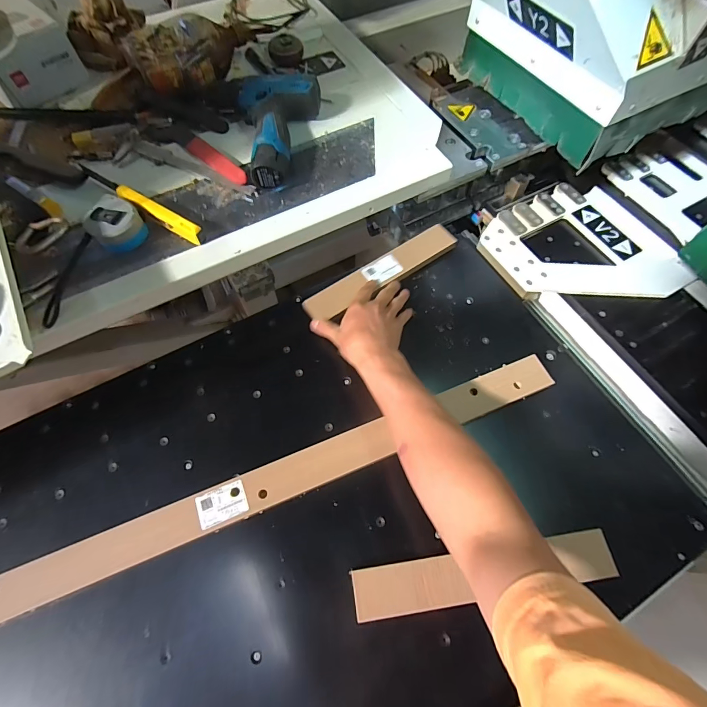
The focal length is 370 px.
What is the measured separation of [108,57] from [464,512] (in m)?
0.87

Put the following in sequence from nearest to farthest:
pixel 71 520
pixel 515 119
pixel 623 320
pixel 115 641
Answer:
pixel 115 641 < pixel 71 520 < pixel 623 320 < pixel 515 119

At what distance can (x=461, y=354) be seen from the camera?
1.893 feet

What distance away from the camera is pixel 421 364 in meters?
0.56

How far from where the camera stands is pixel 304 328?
58.4 cm

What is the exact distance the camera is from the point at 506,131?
68.2 centimetres

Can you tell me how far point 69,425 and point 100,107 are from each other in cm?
50.0

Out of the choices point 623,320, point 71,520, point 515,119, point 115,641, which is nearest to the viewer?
point 115,641

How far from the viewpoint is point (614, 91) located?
1.606 feet

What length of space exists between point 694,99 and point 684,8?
0.811ft

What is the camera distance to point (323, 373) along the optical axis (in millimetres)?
560

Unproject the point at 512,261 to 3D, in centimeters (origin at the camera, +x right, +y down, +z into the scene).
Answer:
(27.6, -15.9, 63.5)

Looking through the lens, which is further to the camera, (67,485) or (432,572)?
(67,485)

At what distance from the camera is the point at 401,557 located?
17.85 inches

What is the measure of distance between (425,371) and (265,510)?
0.973 feet

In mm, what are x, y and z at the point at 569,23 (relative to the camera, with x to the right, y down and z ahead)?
(282, -431, 477)

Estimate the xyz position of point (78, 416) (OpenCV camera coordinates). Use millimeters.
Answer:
(-396, 91, 526)

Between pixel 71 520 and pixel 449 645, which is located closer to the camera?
pixel 449 645

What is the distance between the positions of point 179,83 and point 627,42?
631mm

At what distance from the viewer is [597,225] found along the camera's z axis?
0.67 meters

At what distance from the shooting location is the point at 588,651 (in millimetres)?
227

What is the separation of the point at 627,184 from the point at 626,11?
0.38 metres

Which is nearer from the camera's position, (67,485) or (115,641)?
(115,641)
